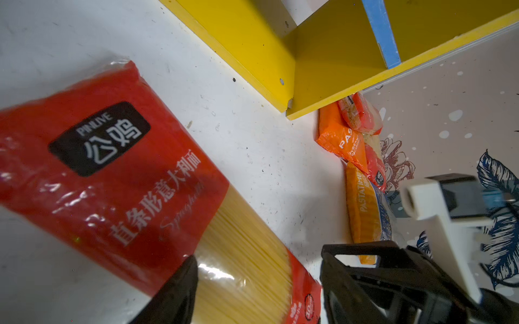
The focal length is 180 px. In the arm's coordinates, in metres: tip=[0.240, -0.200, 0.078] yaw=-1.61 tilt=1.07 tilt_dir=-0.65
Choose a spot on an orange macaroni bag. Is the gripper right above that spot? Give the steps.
Orange macaroni bag: at (341, 141)
Spot straight below the gripper: (210, 255)
Gap right in the picture ≈ 0.281 m
Gap up in the picture ≈ 0.163 m
Picture right, in the arm's axes = (cos(yaw), sin(yaw)) = (cos(-1.61), sin(-1.61)) = (-0.039, -0.999)
Picture up, in the arm's axes = (-sin(yaw), cos(yaw)) = (0.999, -0.039)
Move = gap right · picture right + gap up · picture up = 0.281 · (-0.039, -0.999) + 0.163 · (0.999, -0.039) = (0.152, -0.287) m
Goal = tip + move = (0.240, -0.200) + (0.152, -0.287) = (0.392, -0.487) m
Length of the move = √(0.152² + (-0.287)²) = 0.325 m
Lined up (within 0.02 m)? 0.325 ≥ 0.02, so no
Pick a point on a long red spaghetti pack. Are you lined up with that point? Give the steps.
Long red spaghetti pack: at (109, 176)
Spot straight below the gripper: (210, 255)
Gap right in the picture ≈ -0.062 m
Gap up in the picture ≈ 0.040 m
Picture right, in the arm's axes = (cos(yaw), sin(yaw)) = (cos(-1.61), sin(-1.61)) = (-0.039, -0.999)
Picture up, in the arm's axes = (-sin(yaw), cos(yaw)) = (0.999, -0.039)
Move = gap right · picture right + gap up · picture up = -0.062 · (-0.039, -0.999) + 0.040 · (0.999, -0.039) = (0.042, 0.060) m
Goal = tip + move = (0.240, -0.200) + (0.042, 0.060) = (0.282, -0.140) m
Length of the move = √(0.042² + 0.060²) = 0.073 m
Lined up (within 0.02 m)? 0.073 ≥ 0.02, so no
